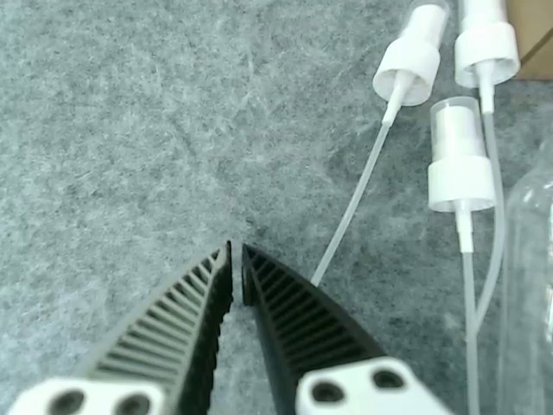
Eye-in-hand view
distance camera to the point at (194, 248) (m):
0.15
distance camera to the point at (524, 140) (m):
0.15
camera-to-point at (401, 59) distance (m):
0.14
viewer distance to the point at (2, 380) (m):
0.14
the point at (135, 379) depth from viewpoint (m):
0.08
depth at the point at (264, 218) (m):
0.15
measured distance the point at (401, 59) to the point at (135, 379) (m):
0.13
